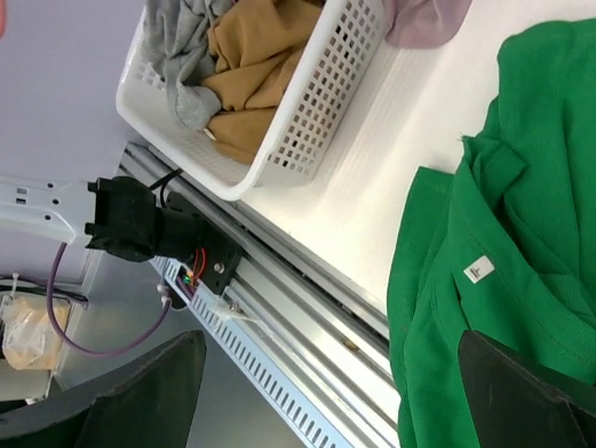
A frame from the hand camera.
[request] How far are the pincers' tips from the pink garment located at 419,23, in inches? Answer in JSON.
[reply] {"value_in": 15.2}
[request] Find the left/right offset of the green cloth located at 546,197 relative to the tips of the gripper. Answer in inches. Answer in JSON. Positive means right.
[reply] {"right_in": 5.9}
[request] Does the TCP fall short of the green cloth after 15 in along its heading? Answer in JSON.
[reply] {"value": false}
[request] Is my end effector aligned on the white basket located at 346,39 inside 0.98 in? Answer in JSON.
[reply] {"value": false}
